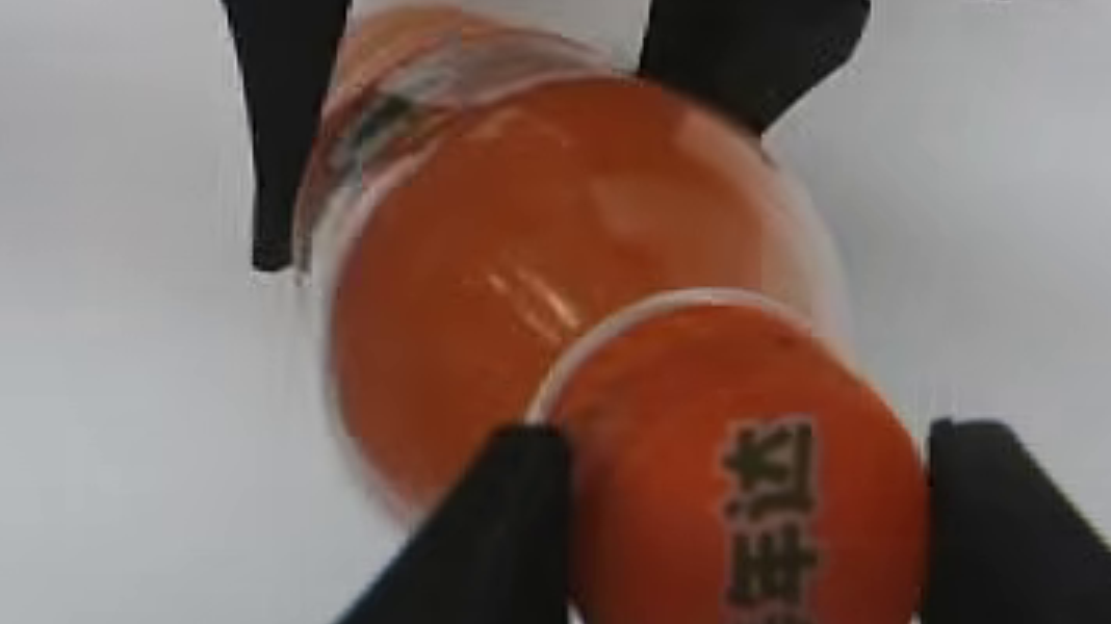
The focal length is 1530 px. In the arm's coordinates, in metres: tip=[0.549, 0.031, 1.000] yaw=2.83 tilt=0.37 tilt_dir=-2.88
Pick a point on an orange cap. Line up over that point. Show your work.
Orange cap: pixel (747, 538)
Going straight down, the gripper lands at: (754, 551)
Gap right in the picture ≈ -0.004 m
Gap up in the picture ≈ 0.006 m
Picture right, in the arm's axes = (cos(yaw), sin(yaw)) = (cos(2.83), sin(2.83)) = (-0.952, 0.307)
Picture up, in the arm's axes = (-sin(yaw), cos(yaw)) = (-0.307, -0.952)
Move = gap right × picture right + gap up × picture up = -0.004 × (-0.952, 0.307) + 0.006 × (-0.307, -0.952) = (0.002, -0.007) m
Target = tip + move = (0.549, 0.031) + (0.002, -0.007) = (0.551, 0.024) m
Length of the move = √(0.002² + (-0.007)²) = 0.007 m
Lined up to begin with (within 0.02 m)? 0.007 < 0.02, so yes
